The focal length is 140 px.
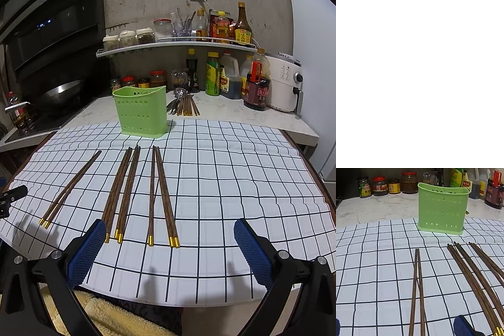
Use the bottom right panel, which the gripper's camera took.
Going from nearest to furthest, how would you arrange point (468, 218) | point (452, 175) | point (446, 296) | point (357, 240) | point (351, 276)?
point (446, 296), point (351, 276), point (357, 240), point (468, 218), point (452, 175)

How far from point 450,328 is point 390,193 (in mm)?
769

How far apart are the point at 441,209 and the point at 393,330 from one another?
1.059 feet

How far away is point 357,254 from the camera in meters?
0.321

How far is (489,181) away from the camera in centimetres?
67.9

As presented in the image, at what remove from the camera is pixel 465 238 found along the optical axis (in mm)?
408

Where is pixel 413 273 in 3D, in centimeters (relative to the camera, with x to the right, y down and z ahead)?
(-1.3, 4.4, 28.6)

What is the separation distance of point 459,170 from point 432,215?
54.2cm

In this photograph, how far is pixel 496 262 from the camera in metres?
0.340

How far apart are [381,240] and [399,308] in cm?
20.5

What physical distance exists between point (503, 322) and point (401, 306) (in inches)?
7.61

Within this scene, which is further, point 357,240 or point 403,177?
point 403,177

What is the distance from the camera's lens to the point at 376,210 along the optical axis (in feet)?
1.861

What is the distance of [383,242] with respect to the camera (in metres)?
0.360

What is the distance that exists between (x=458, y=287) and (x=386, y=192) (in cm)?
68.7

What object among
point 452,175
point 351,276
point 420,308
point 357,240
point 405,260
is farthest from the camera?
point 452,175

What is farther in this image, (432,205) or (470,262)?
(432,205)

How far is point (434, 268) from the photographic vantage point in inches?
11.91

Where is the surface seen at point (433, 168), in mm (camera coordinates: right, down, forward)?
(102, -511, 755)

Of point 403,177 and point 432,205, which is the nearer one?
point 432,205

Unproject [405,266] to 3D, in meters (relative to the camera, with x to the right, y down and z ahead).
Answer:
(-0.032, 0.031, 0.301)

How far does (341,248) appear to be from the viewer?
1.106 feet

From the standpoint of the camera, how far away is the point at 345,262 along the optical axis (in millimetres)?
299
